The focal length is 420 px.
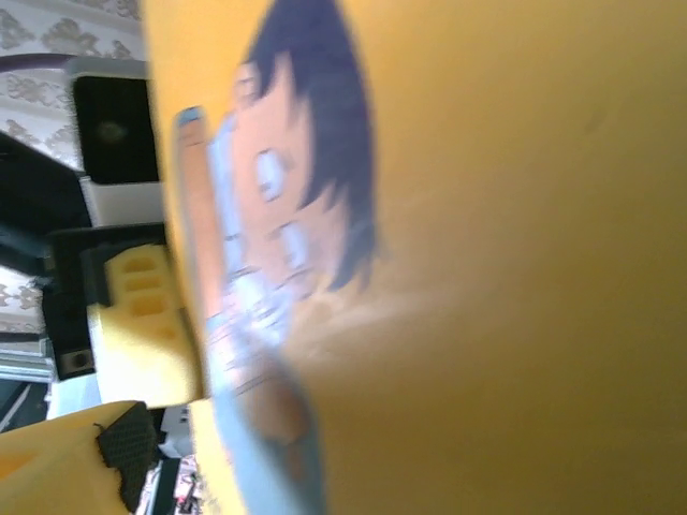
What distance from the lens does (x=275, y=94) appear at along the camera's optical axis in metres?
0.067

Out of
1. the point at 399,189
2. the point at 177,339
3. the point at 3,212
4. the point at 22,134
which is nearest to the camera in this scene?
the point at 399,189

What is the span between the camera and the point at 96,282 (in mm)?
131

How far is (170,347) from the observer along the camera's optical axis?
116 millimetres

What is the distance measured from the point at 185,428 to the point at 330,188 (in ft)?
1.598

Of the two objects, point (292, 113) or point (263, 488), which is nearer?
point (292, 113)

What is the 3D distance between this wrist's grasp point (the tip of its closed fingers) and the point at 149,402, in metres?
0.066

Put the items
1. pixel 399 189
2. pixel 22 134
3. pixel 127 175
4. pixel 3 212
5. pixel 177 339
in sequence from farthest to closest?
pixel 22 134, pixel 3 212, pixel 127 175, pixel 177 339, pixel 399 189

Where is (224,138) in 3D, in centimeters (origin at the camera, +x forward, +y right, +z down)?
(8.4, -2.5, -2.4)

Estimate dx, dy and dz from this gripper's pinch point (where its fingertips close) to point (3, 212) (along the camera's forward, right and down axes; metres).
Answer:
(0.109, -0.168, -0.057)

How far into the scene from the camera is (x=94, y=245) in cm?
16.3

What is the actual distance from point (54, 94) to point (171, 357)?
2.087ft

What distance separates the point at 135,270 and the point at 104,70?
0.233ft

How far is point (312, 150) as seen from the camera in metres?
0.063

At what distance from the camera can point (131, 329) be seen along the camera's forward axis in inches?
4.67

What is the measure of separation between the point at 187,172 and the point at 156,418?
0.459 m

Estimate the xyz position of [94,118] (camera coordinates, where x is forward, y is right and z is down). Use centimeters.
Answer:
(14.8, -9.0, -4.9)

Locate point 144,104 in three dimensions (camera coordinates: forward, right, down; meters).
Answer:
(0.153, -0.075, -0.056)

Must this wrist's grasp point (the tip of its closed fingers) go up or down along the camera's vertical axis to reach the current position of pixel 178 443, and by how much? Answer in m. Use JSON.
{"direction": "down", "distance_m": 0.175}

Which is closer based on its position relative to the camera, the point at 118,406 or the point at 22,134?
the point at 118,406

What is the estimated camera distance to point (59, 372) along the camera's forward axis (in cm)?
17.1

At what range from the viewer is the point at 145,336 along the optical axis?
0.387 ft

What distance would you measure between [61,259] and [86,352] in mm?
43

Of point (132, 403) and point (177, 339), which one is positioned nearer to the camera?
point (132, 403)

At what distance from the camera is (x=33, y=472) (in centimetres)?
6.3

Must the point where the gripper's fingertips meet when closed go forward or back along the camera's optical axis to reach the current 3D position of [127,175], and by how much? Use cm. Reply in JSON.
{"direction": "forward", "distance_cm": 7.1}

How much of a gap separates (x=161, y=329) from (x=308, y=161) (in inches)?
3.22
